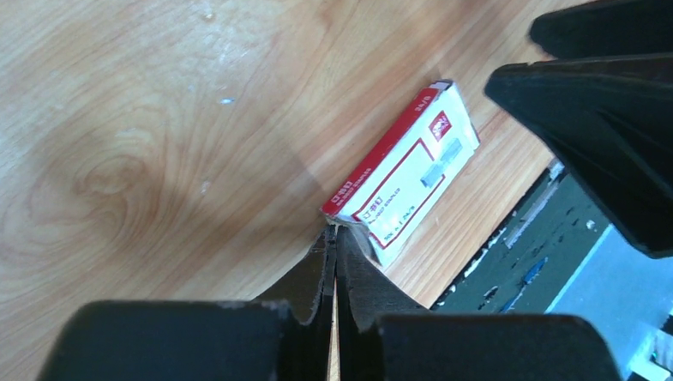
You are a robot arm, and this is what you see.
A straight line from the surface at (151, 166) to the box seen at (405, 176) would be 9.3 cm long.
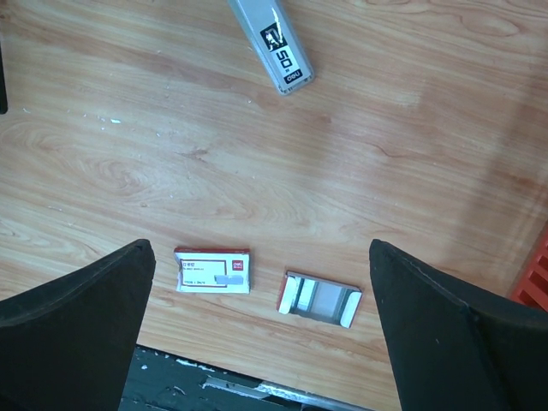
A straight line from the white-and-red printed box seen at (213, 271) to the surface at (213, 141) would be 11.4 cm long.
